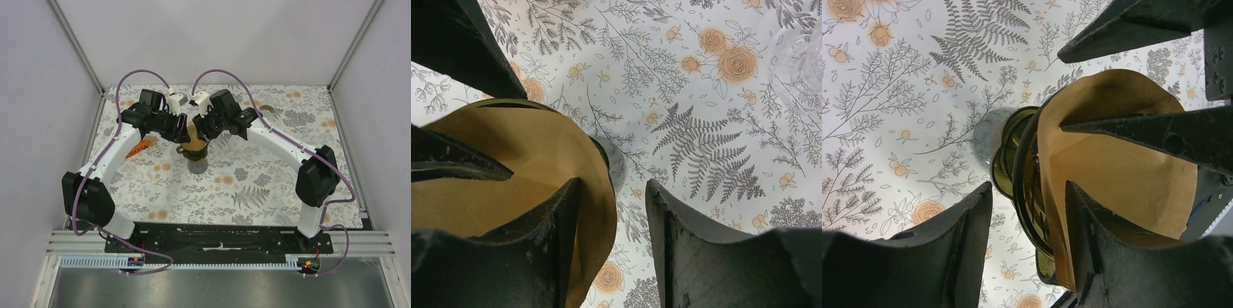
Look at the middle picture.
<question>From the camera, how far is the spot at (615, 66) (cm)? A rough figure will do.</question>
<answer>Around 32 centimetres</answer>
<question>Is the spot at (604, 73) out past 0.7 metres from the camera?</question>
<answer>Nope</answer>
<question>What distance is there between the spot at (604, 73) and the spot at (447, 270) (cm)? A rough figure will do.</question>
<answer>Around 31 centimetres</answer>
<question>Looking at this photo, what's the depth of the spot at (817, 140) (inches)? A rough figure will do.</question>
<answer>Around 12 inches</answer>
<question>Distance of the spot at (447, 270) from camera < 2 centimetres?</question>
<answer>Nope</answer>
